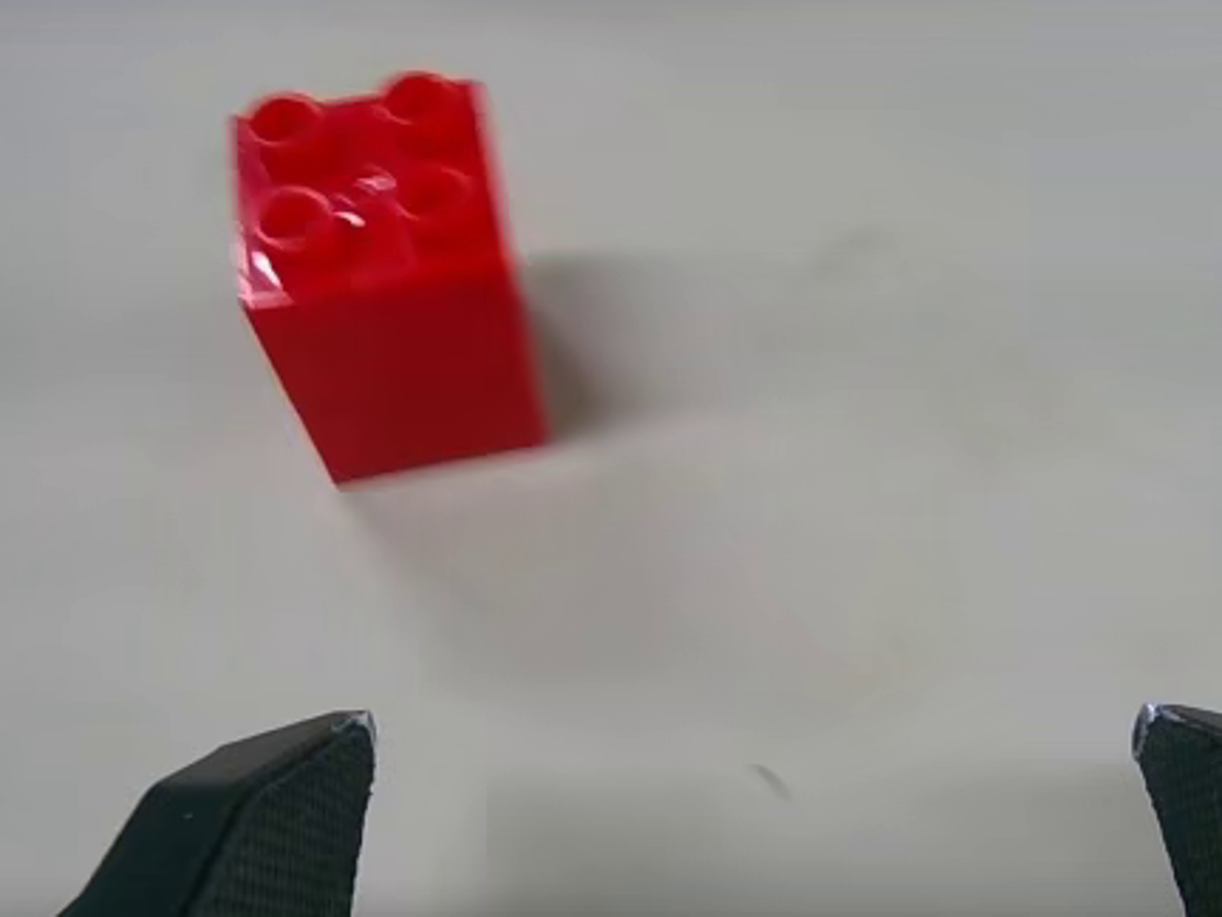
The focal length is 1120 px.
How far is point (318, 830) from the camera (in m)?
0.087
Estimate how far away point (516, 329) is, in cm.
13.8
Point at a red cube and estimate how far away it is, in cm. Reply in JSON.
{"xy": [388, 278], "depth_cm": 13.0}
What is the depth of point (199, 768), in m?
0.080
